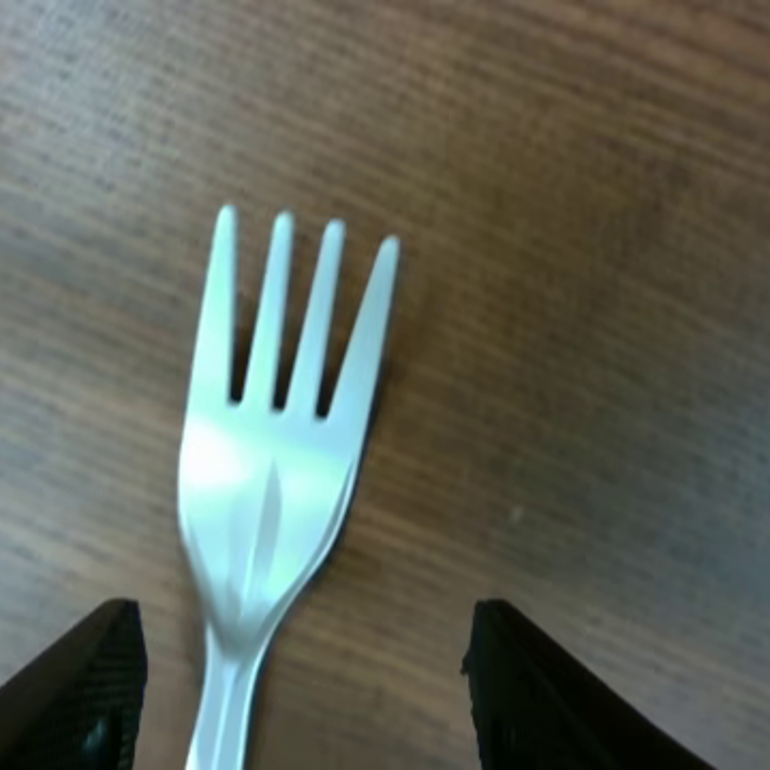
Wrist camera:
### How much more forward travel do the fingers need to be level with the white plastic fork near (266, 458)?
Around 19 mm to go.

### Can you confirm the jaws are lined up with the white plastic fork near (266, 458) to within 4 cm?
Yes.

